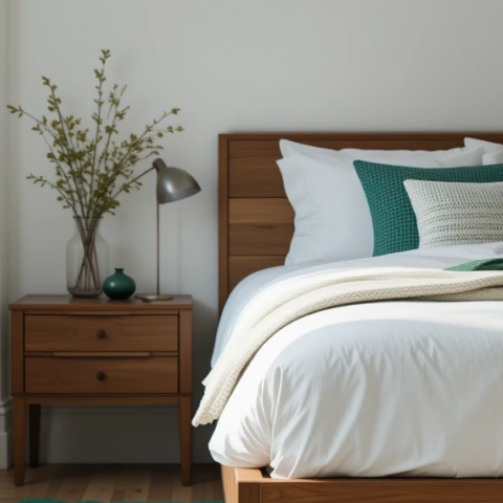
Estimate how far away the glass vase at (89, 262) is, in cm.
357.0
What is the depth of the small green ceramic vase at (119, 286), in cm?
344.7
